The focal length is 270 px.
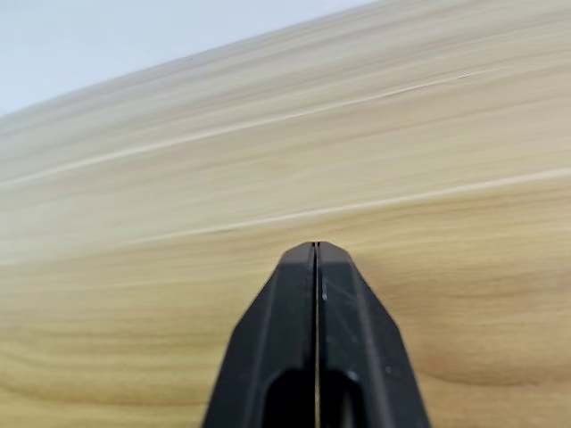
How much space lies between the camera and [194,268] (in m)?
0.120

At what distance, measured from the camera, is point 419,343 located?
8.3cm

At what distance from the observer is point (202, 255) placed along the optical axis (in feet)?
0.402

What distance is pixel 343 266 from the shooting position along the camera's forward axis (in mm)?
78
